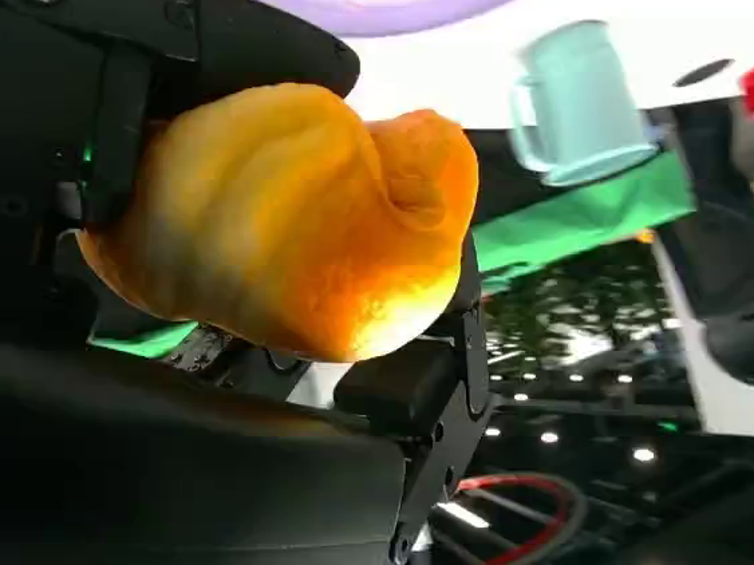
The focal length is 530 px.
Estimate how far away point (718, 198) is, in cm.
115.6
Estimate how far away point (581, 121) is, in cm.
36.0
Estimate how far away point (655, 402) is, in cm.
429.5
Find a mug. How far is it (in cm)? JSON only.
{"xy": [589, 134], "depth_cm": 35.9}
